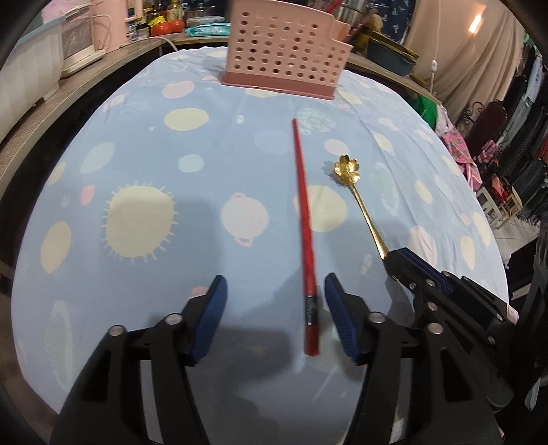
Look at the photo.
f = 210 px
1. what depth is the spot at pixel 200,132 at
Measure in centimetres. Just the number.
19.4
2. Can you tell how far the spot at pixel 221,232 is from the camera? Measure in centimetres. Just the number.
14.3
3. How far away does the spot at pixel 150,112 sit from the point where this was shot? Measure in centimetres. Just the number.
20.2
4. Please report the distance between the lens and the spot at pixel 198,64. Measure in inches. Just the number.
12.1
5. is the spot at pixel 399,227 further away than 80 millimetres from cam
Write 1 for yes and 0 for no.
1
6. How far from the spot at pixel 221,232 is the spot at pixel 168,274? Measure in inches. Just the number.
1.8
